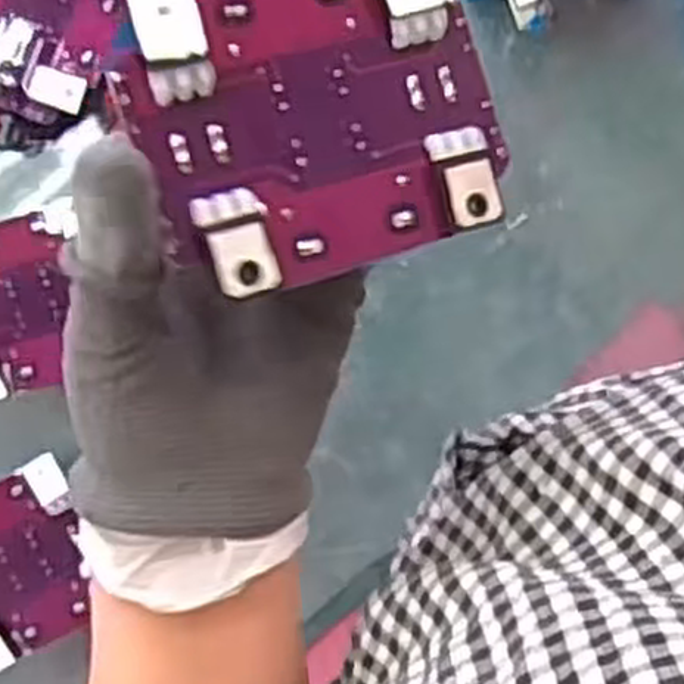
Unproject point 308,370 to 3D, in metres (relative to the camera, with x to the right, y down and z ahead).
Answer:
(-0.010, 0.008, 0.337)

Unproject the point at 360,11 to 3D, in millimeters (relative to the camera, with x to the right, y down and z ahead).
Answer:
(5, -90, 308)

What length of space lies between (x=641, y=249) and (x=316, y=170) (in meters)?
0.288

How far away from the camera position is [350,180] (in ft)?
1.000

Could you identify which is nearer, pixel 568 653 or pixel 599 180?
pixel 568 653

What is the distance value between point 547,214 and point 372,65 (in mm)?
259

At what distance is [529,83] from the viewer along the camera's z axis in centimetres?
54.9

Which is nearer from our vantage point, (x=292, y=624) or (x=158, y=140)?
(x=158, y=140)

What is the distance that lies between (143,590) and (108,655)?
2.9cm

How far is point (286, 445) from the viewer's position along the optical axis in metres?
0.334

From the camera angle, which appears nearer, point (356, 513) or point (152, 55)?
point (152, 55)

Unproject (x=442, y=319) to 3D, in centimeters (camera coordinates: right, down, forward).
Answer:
(5.0, -1.1, 55.7)

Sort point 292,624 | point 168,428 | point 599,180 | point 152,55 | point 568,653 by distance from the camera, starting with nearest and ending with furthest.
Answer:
point 568,653
point 152,55
point 168,428
point 292,624
point 599,180

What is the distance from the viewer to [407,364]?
0.559m

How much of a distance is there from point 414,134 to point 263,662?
0.158 meters

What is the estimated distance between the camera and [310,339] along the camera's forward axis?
1.103ft

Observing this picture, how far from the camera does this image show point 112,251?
28.4 cm

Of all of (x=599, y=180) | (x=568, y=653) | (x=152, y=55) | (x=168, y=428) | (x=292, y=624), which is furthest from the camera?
(x=599, y=180)

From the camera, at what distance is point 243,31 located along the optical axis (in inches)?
11.71

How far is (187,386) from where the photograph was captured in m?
0.315

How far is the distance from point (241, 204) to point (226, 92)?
3.0 cm

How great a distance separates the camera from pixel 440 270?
55.6 cm

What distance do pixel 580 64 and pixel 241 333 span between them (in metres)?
0.291
